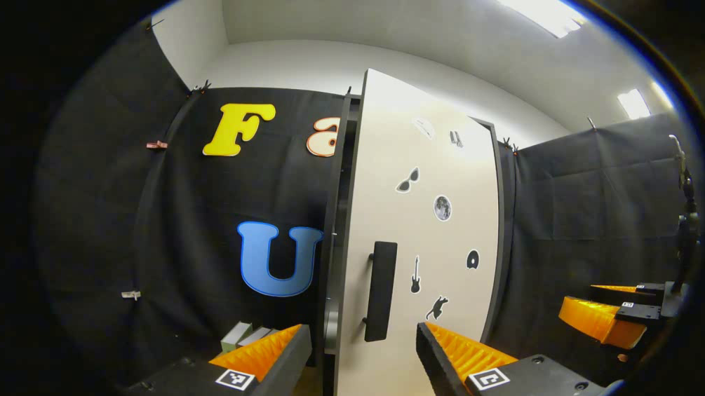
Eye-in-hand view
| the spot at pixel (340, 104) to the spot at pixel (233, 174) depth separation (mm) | 212 |
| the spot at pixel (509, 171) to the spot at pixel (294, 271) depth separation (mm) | 391 |
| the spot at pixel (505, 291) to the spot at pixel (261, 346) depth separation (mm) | 876 |
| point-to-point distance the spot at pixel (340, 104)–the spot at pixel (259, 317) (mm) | 1108 |
